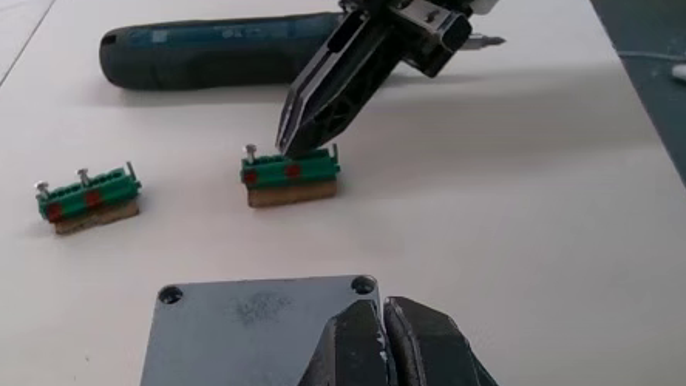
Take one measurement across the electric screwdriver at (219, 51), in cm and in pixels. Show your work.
True size ≈ 3.7 cm
Edges: (218, 20), (222, 86)
Size in the image = sqrt((222 - 218)^2 + (86 - 20)^2) = 66 px
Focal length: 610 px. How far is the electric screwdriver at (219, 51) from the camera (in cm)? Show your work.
Depth = focal length * true size / size in the image = 610 * 3.7 / 66 = 34.2 cm
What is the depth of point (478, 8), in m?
0.263
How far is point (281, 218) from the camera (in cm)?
30.1
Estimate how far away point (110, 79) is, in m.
0.365
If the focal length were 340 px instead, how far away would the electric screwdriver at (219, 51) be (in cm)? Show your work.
Depth = focal length * true size / size in the image = 340 * 3.7 / 66 = 19.1 cm
